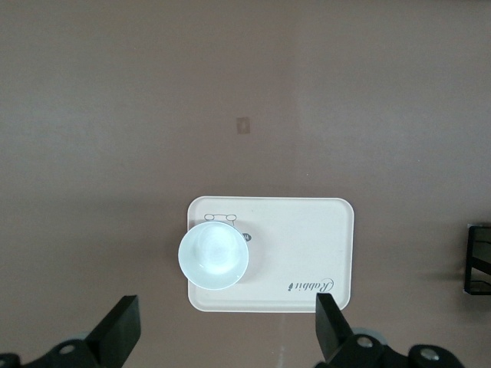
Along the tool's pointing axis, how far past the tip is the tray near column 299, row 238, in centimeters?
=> 38.9 centimeters
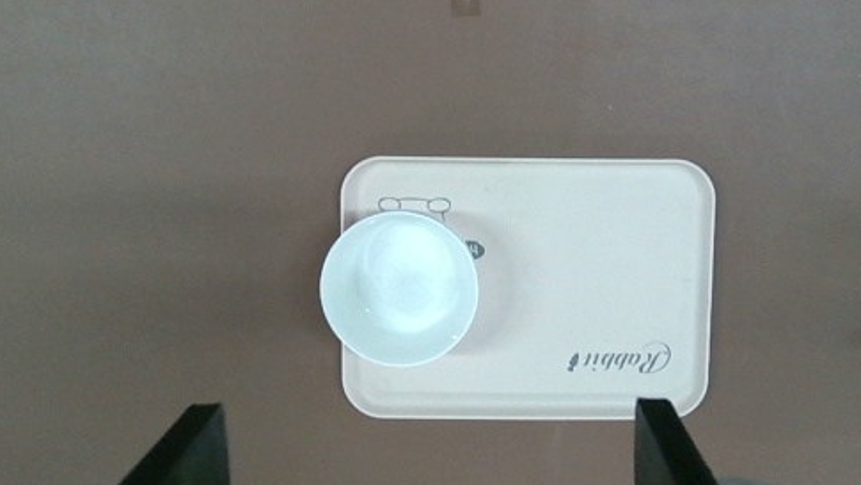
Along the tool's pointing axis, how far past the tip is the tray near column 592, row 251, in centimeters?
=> 40.5 centimeters
